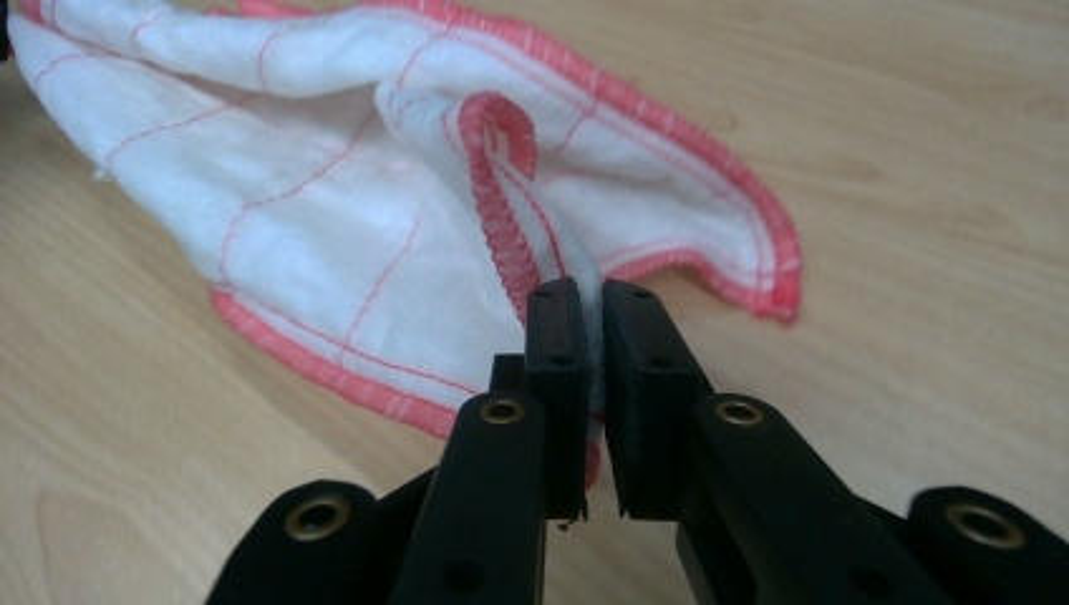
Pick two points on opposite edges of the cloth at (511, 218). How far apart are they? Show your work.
True size ≈ 19.6 cm
Opposite edges: (157, 218), (787, 218)
Size in pixels = 787 - 157 = 630 px
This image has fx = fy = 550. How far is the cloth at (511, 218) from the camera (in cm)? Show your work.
Distance from the camera = focal length · true size / size in pixels = 550 · 19.6 / 630 = 17.1 cm
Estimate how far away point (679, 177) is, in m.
0.168
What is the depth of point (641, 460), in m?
0.077
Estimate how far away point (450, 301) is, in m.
0.149
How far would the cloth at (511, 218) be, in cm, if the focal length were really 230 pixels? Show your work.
Distance from the camera = focal length · true size / size in pixels = 230 · 19.6 / 630 = 7.2 cm
